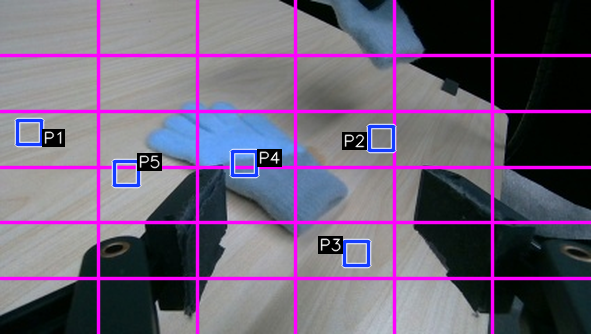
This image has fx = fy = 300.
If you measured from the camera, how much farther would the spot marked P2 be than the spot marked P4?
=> 0.088 meters
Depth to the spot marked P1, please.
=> 0.186 meters
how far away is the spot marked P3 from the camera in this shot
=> 0.182 meters
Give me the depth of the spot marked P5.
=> 0.183 meters
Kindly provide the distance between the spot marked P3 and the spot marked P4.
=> 0.089 meters
